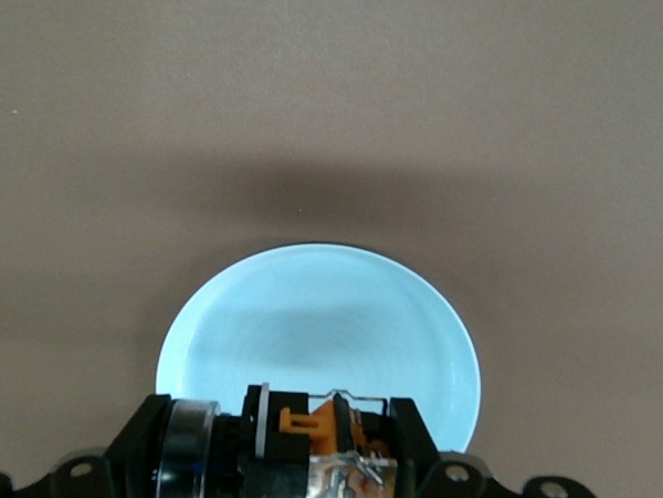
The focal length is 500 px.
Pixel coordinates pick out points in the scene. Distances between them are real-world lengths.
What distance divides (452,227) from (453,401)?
101mm

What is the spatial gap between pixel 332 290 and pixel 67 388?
0.173 metres

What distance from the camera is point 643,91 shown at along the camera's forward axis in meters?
0.258

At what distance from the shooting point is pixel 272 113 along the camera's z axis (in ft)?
0.846

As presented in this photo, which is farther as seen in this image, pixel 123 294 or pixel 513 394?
pixel 513 394

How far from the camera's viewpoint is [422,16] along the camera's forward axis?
24.7cm

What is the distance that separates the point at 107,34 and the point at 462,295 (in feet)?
0.775

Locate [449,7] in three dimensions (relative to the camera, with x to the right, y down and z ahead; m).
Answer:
(0.059, -0.121, 0.246)

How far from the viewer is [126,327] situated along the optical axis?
0.942ft

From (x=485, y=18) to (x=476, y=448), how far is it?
24.8 cm

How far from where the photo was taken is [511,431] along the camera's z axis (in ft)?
1.012

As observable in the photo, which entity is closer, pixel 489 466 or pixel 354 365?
pixel 354 365

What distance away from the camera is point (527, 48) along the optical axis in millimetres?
252

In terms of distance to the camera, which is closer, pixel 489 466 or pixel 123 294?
pixel 123 294

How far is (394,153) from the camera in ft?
0.868

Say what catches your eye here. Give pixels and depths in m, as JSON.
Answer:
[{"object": "orange switch", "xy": [332, 449], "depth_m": 0.129}]

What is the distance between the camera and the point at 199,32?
0.247 metres

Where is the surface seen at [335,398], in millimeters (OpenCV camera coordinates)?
(1, 44, 146)
